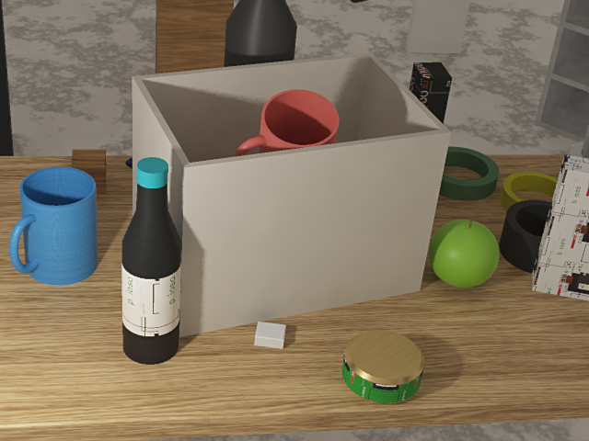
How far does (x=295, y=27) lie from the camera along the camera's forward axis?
1.288 meters

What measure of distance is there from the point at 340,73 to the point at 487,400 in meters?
0.430

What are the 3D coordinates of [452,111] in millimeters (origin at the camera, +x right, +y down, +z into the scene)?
(473, -327, 3136)

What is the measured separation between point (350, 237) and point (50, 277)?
0.347 m

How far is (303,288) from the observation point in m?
1.182

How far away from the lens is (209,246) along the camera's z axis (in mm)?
1095

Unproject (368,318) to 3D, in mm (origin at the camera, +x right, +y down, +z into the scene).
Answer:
(85, 113, 1207)

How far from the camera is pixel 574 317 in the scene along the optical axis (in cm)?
124.1

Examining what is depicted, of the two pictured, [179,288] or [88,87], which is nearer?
[179,288]

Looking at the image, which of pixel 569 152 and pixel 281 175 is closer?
pixel 281 175

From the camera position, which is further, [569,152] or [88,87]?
[88,87]

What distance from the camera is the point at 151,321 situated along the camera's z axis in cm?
107.7

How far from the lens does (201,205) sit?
1061 mm

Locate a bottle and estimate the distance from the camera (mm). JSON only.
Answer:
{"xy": [151, 271], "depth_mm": 1041}

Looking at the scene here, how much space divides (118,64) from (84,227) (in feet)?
6.891

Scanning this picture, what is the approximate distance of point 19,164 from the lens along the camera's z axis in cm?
141.1

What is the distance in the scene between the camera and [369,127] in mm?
1302

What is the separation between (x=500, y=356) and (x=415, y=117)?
0.936 ft
